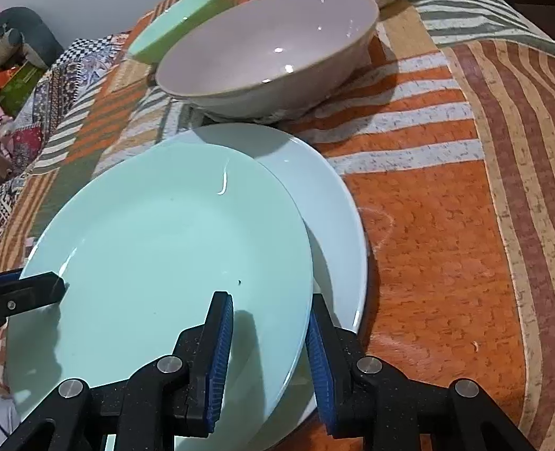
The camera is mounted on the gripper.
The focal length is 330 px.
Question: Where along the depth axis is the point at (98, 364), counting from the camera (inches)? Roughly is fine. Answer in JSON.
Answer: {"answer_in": 5}

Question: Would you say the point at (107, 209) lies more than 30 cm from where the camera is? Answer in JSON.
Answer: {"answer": false}

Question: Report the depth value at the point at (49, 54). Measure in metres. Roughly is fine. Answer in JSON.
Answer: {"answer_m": 1.22}

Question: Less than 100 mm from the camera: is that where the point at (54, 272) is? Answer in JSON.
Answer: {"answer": false}

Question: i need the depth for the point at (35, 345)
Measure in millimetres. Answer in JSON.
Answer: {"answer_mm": 138}

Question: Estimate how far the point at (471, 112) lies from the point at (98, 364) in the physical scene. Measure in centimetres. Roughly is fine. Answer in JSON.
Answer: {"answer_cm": 24}

